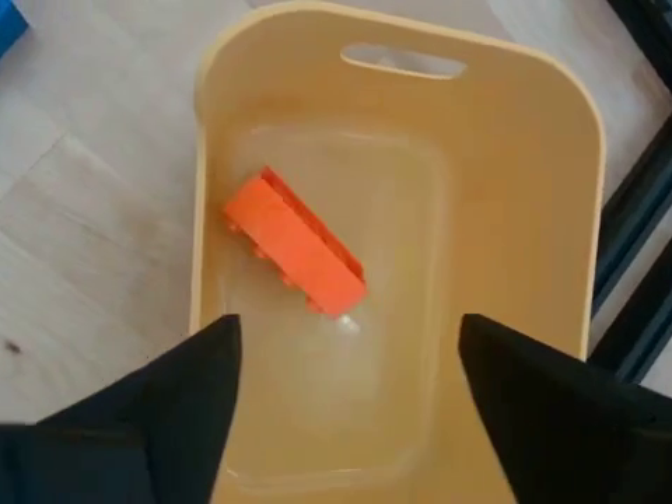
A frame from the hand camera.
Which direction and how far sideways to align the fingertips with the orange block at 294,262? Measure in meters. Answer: left: 0.016 metres
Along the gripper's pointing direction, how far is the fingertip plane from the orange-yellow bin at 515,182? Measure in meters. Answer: 0.088 metres
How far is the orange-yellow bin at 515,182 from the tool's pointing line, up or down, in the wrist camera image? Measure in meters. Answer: up: 0.018 metres
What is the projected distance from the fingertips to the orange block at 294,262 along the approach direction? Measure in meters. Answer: 0.063 metres
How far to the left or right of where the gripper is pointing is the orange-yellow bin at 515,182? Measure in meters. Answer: right: 0.074 metres
